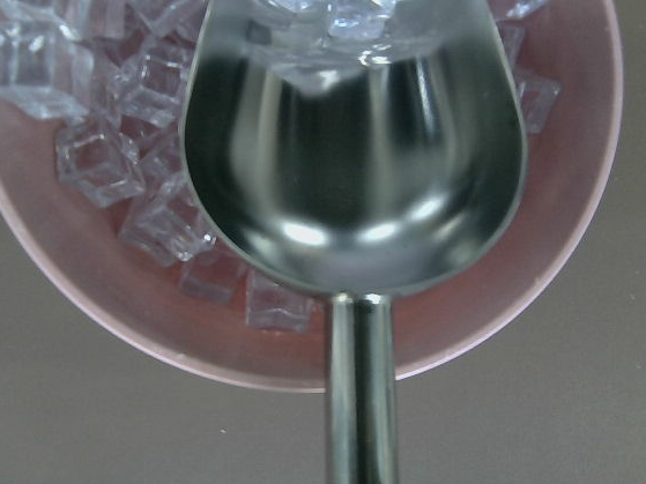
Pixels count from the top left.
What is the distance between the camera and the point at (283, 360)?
About 0.182 meters
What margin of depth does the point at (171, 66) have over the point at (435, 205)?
About 0.048 meters
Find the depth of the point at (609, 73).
About 0.200 meters
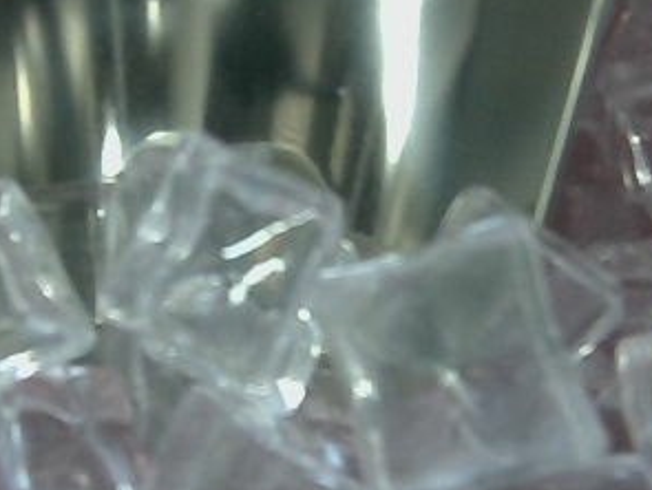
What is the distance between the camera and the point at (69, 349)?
About 0.122 meters
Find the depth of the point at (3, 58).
About 0.150 meters
